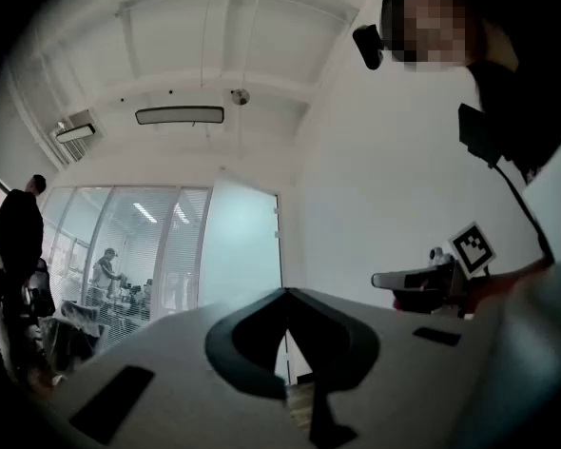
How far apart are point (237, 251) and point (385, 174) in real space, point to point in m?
Roughly 1.33 metres
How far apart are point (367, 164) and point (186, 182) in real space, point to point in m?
Roughly 2.15 metres
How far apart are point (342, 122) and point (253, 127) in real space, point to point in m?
Roughly 1.87 metres
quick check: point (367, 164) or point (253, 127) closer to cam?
Point (367, 164)
